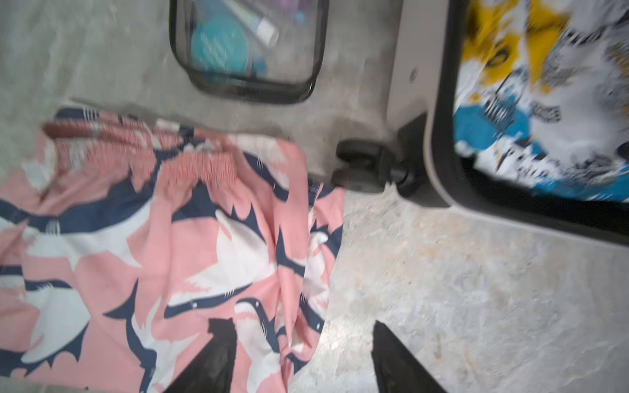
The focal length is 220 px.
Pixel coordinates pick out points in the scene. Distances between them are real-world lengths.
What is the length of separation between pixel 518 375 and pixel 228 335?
1.359 feet

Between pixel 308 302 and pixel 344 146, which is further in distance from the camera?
pixel 308 302

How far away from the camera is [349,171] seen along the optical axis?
21.7cm

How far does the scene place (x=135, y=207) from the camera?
0.623ft

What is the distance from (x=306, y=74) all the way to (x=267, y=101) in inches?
2.27

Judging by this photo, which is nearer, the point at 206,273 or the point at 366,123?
the point at 206,273

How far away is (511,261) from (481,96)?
22.3cm

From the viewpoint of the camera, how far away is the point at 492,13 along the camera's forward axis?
0.619ft

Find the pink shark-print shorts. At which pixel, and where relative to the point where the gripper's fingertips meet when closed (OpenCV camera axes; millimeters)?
(170, 238), offset (-113, -25, 91)

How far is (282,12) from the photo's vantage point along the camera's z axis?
0.254 m

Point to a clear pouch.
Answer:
(248, 51)

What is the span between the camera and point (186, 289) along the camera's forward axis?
0.622 ft

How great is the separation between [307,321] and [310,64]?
0.276 m

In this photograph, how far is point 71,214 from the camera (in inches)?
7.19

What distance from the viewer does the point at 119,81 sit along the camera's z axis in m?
0.230

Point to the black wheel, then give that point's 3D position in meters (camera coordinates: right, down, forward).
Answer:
[360, 166], at (0.054, -0.036, 0.216)

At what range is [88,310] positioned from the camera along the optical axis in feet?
0.678

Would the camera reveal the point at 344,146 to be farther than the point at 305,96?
No

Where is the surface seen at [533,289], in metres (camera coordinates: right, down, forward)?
(0.309, 0.105, 0.298)

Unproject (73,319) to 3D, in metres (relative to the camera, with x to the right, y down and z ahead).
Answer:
(-0.233, 0.105, 0.219)
